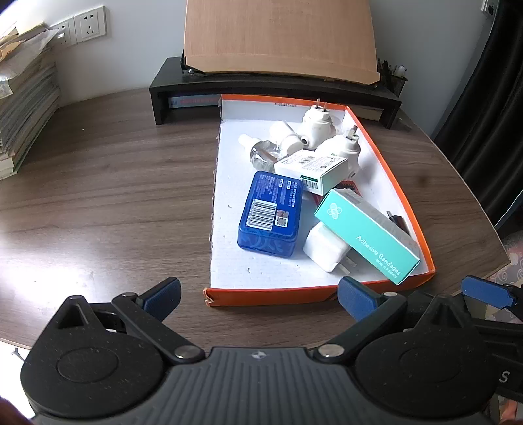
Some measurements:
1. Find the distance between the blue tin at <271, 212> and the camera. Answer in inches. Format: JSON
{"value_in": 10}
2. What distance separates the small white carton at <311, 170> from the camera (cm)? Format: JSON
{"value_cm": 27}
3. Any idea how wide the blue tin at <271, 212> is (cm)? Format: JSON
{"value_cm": 6}
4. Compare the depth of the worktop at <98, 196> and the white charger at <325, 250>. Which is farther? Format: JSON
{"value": "worktop"}
